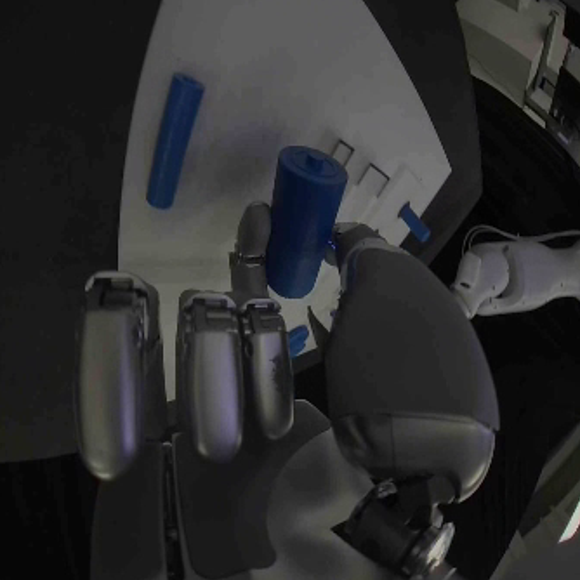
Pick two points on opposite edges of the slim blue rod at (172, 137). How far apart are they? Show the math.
Real size ~ 5.0 cm
Edges: (154, 208), (189, 77)
Apparent size = sqrt((189 - 154)**2 + (208 - 77)**2) = 136 px
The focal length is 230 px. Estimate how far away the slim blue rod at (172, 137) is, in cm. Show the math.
Distance from the camera = focal length * real size / apparent size = 230 * 5.0 / 136 = 8.5 cm
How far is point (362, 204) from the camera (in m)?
0.20
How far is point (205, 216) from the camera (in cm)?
13.6
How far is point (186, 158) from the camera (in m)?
0.11
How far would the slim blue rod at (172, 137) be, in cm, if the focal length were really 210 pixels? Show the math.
Distance from the camera = focal length * real size / apparent size = 210 * 5.0 / 136 = 7.7 cm
